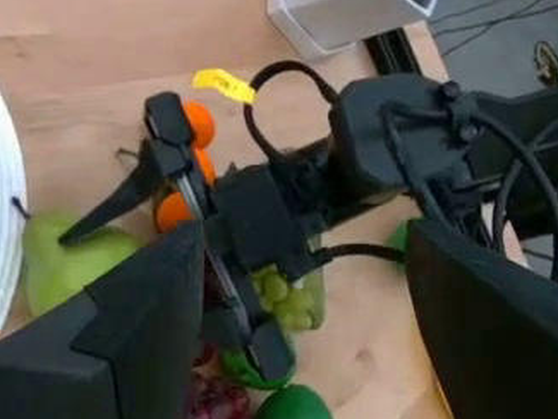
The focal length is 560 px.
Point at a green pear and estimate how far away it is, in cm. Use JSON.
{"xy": [64, 267], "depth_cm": 31.5}
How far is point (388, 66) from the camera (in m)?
0.710
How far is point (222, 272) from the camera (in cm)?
32.8
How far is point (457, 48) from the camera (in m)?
2.746
